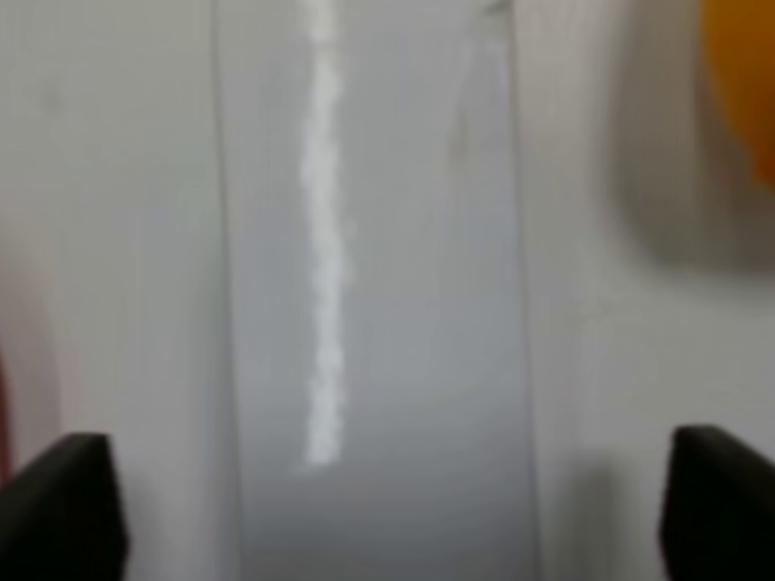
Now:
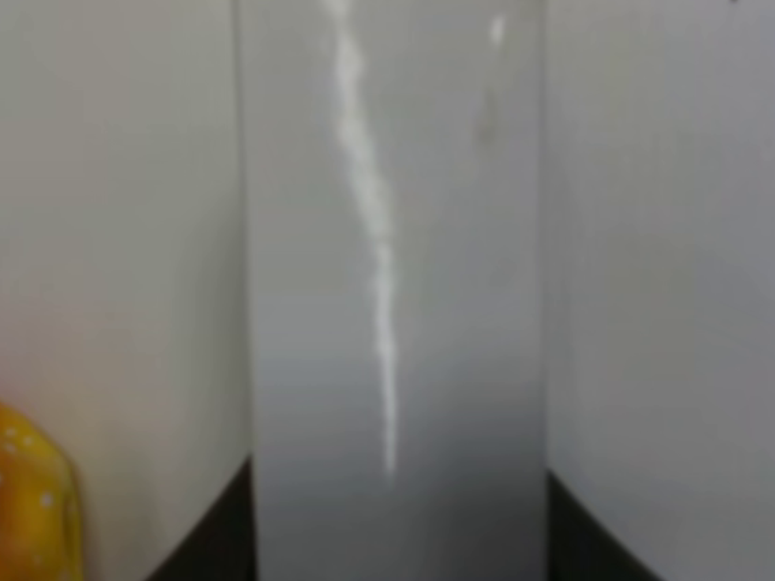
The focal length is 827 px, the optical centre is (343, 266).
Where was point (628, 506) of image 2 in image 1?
out of view
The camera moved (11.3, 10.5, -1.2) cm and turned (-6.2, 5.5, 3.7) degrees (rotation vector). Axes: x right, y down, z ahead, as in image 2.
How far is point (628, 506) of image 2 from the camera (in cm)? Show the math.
Same point in image 1: out of view, so can't triangulate
Depth by eye ≈ 14.2 cm
